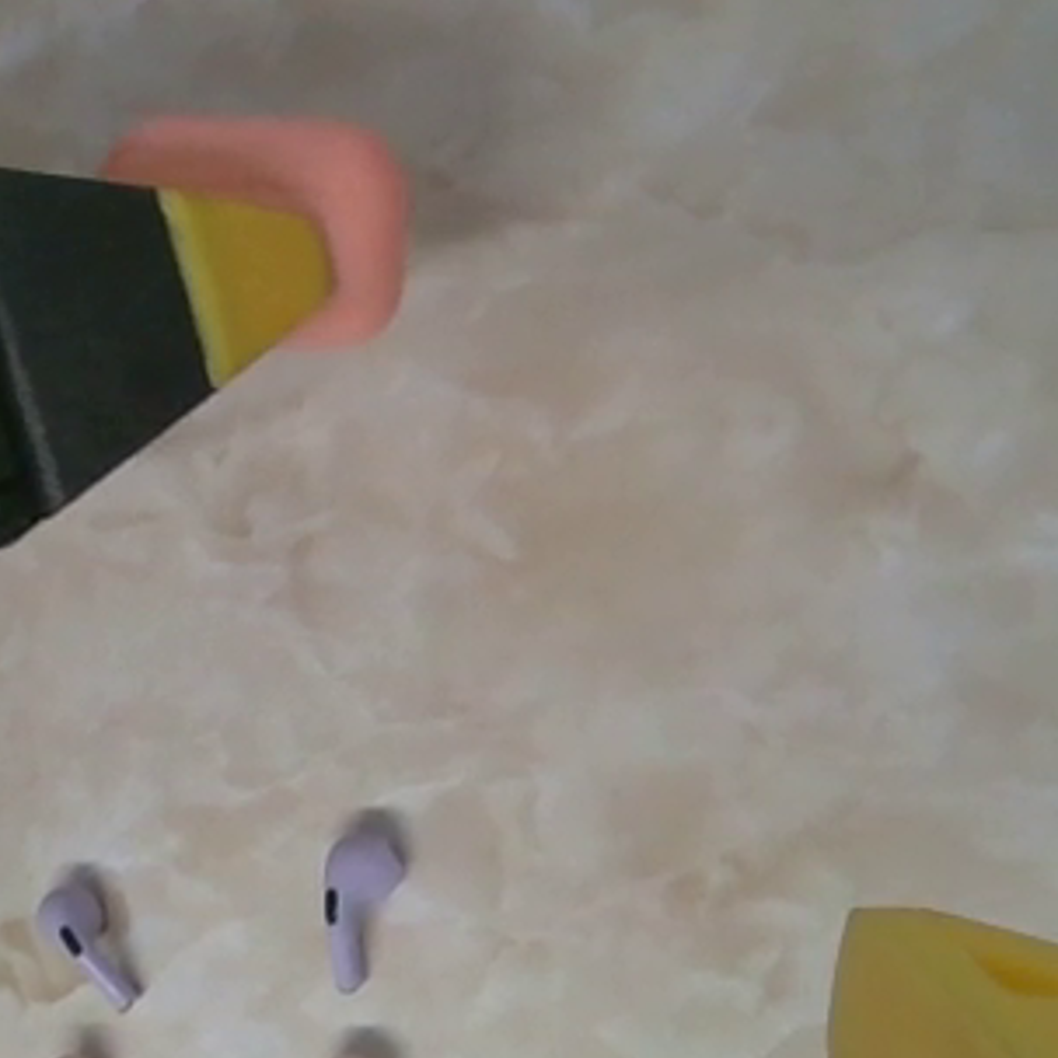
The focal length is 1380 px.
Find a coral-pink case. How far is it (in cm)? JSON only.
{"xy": [364, 221], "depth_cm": 26.0}
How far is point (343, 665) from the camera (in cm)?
31.8
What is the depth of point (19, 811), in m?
0.351
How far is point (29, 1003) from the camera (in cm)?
33.6
